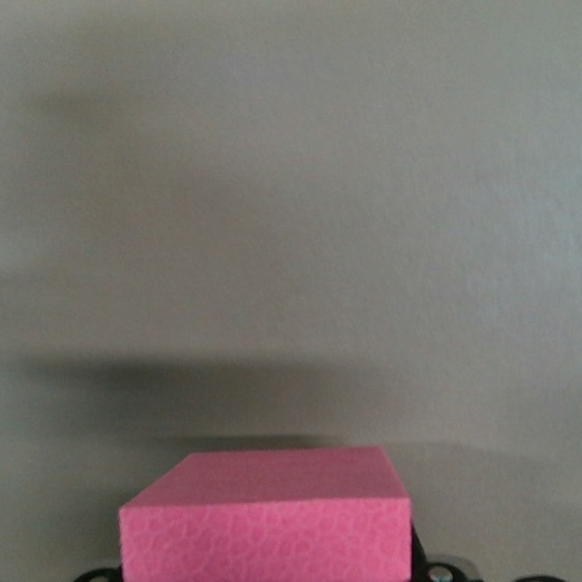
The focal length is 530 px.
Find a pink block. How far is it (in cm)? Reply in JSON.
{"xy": [276, 552], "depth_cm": 10.5}
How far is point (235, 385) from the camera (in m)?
0.220
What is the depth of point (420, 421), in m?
0.209
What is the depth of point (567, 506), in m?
0.202
